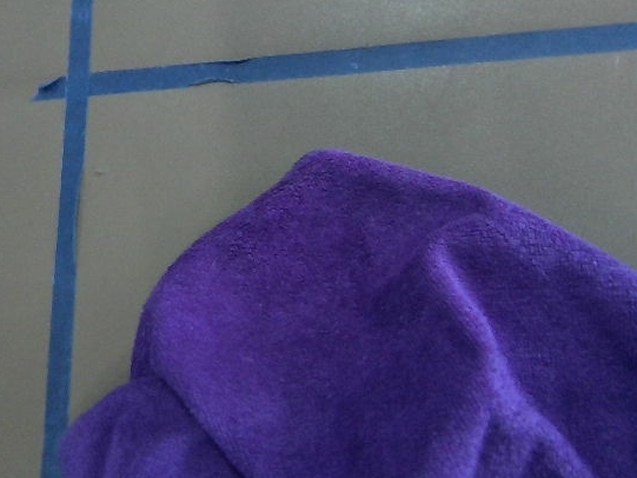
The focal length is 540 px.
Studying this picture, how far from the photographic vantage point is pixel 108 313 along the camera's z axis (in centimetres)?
20.5

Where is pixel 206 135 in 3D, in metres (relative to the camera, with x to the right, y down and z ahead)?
(-0.043, -0.040, 0.209)

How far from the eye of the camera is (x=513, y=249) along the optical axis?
17.1 cm

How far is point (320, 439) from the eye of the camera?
0.561 ft

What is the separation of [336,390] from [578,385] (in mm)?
75

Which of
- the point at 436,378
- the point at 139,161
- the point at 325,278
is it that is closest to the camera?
the point at 436,378

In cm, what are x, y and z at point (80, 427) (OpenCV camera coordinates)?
(-8.0, 6.4, 18.2)

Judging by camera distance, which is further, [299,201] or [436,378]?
[299,201]

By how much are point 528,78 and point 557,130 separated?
0.021 m

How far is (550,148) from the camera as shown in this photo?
19.0cm

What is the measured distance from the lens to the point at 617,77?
190mm

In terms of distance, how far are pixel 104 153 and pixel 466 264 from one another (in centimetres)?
14.5

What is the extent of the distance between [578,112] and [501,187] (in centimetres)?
3.7

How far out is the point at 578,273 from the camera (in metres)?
0.168

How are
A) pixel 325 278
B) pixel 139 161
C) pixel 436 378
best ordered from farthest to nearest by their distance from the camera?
pixel 139 161
pixel 325 278
pixel 436 378

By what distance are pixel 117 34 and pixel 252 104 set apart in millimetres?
67

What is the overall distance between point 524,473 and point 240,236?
0.114 m

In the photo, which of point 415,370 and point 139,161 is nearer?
point 415,370

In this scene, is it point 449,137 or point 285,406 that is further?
point 449,137

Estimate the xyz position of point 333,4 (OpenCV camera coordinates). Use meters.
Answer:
(0.006, -0.090, 0.209)

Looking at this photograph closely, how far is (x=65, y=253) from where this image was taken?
0.211m

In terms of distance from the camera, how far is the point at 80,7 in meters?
0.225

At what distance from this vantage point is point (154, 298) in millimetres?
187
